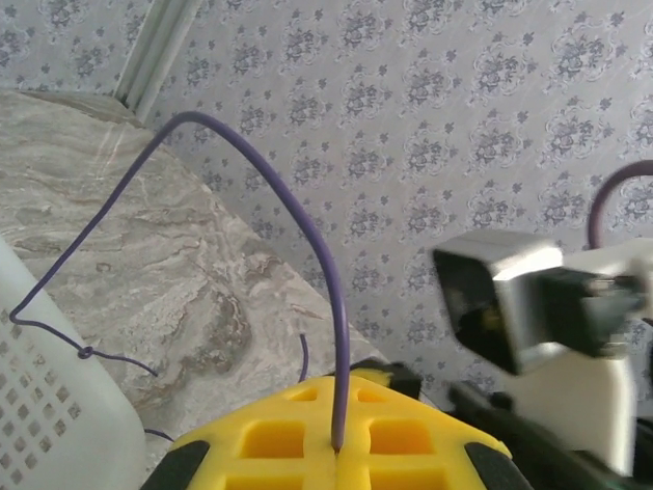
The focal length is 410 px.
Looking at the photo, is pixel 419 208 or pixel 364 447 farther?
pixel 419 208

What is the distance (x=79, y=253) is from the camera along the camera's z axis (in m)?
0.375

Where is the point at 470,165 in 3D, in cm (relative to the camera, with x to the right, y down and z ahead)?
(18.8, -10.3, 52.8)

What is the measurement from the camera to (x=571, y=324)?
0.393 feet

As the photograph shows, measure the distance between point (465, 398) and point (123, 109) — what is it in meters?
0.621

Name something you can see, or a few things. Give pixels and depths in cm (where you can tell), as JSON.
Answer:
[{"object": "small knot", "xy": [85, 352], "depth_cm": 20.4}, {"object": "purple cable", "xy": [304, 221]}]

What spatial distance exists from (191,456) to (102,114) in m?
0.615

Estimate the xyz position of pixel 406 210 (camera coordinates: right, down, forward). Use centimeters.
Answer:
(11.2, -4.9, 57.3)

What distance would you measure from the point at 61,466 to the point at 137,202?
0.330 meters

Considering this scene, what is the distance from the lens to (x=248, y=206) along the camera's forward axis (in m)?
0.660

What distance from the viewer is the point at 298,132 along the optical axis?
1.962 feet

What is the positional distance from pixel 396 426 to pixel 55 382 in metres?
0.200

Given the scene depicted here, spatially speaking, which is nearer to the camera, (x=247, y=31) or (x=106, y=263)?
(x=106, y=263)

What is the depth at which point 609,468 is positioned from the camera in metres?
0.128

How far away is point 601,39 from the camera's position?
44.6 cm

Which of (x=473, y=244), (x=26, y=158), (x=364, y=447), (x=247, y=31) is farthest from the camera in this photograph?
(x=247, y=31)

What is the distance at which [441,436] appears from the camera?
6.5cm

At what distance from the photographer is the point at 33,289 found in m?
0.210
